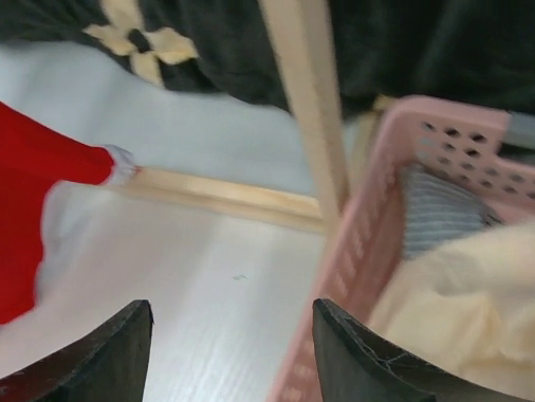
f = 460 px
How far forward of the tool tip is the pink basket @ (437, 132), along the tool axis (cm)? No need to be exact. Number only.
15
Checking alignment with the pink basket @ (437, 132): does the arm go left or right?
right
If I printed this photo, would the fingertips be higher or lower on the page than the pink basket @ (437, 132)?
lower
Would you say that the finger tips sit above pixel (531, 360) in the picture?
yes
